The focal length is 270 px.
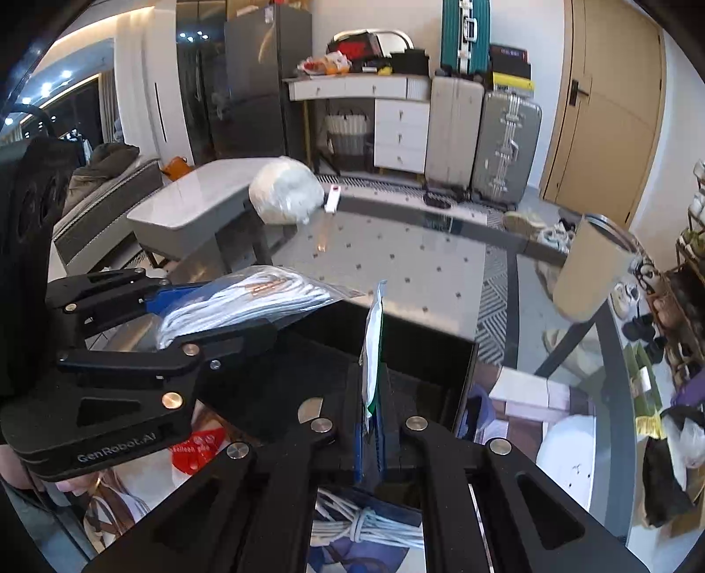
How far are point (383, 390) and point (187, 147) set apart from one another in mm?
3207

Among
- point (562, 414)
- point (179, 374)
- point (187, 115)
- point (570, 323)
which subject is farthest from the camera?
point (187, 115)

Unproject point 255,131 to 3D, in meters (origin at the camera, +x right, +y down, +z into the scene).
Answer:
(-0.854, -1.355, 1.662)

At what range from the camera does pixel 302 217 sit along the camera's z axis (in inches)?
16.79

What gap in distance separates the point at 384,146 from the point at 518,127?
2.792 ft

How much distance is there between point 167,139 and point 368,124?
2.403 meters

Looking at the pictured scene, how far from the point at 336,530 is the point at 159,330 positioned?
16.0cm

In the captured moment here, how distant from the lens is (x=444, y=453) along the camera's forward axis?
66mm

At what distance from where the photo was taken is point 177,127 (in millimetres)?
1862

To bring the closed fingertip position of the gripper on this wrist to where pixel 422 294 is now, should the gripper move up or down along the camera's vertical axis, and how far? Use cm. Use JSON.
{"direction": "up", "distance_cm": 5.0}

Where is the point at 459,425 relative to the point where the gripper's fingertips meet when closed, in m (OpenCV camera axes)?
(0.052, 0.030, 0.005)

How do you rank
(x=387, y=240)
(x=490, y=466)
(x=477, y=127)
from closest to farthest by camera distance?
1. (x=490, y=466)
2. (x=387, y=240)
3. (x=477, y=127)

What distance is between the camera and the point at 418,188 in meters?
1.599

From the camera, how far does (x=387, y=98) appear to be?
4.176 ft

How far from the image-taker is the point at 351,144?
163.0 cm

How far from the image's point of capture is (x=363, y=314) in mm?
203

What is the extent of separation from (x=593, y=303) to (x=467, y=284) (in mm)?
176

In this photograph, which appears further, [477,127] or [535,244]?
[477,127]

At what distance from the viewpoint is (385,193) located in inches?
60.76

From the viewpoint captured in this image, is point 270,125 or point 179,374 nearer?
point 179,374

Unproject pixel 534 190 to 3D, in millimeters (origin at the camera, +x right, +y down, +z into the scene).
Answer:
(1305, -889, 1660)

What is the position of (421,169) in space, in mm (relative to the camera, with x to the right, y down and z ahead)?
(359, -865, 1548)

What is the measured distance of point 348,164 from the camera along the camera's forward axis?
69.01 inches

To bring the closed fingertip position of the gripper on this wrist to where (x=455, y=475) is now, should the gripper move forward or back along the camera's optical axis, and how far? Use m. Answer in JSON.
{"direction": "back", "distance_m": 0.072}

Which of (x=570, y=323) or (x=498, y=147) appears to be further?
(x=498, y=147)

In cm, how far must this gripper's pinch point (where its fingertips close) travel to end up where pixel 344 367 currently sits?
11.6

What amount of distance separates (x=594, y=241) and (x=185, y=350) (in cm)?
35.0
